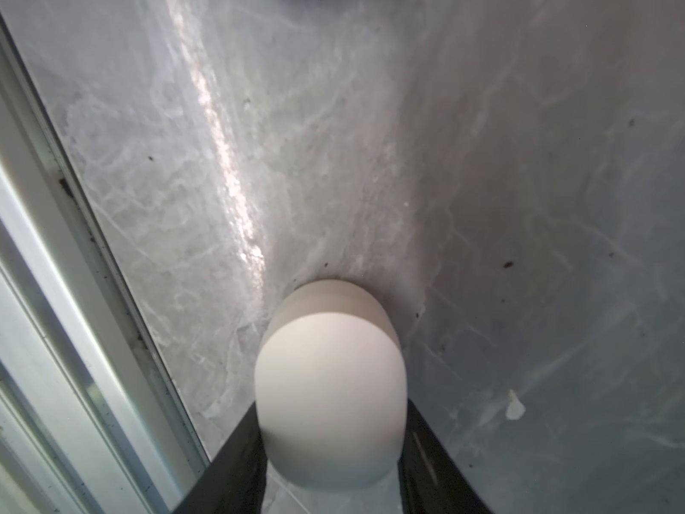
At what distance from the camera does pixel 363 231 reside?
0.087 m

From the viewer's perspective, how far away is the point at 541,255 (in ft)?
0.300

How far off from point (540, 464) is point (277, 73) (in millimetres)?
165

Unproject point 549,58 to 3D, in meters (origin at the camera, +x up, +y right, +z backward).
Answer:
(0.047, 0.052, -0.073)

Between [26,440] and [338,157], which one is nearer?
[338,157]

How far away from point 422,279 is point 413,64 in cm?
5.7

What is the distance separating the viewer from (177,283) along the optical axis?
9.1 cm

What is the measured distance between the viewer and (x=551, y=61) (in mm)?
74

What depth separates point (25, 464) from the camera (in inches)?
4.64

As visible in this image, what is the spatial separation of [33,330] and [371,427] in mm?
120

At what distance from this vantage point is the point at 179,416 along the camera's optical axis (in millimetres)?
119

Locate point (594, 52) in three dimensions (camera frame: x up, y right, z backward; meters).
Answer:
(0.048, 0.063, -0.073)

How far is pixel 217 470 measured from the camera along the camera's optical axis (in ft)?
0.215

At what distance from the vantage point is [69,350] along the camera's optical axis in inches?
4.04

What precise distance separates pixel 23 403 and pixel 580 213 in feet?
0.679

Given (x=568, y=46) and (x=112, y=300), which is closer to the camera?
(x=568, y=46)

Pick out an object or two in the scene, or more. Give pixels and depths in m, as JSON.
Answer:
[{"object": "white charging case", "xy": [331, 356], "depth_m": 0.075}]
